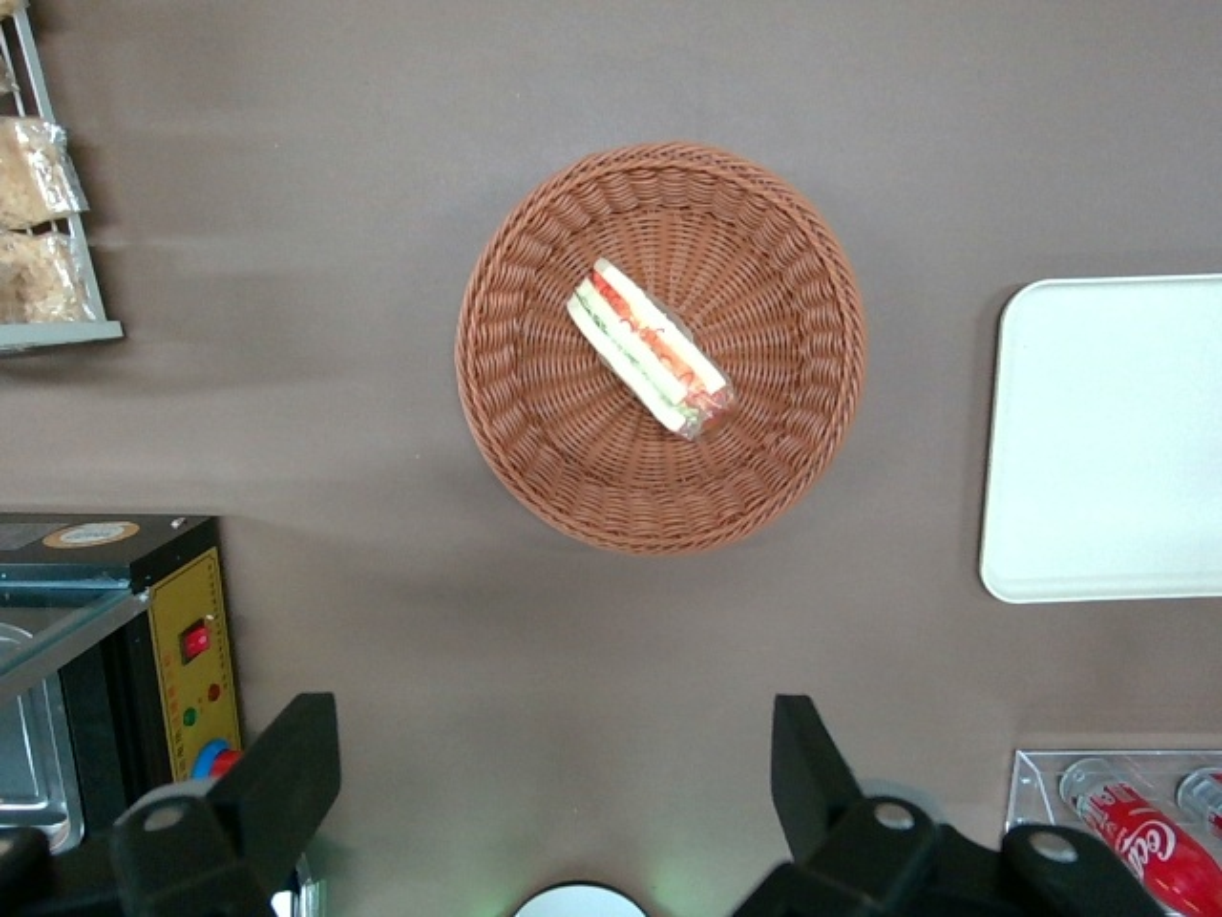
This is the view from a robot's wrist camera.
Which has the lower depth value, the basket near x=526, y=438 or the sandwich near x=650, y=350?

The sandwich sits closer.

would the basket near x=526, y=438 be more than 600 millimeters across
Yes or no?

No

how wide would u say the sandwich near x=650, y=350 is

The sandwich near x=650, y=350: about 2.0 inches.

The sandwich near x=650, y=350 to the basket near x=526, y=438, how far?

Roughly 5.6 inches.

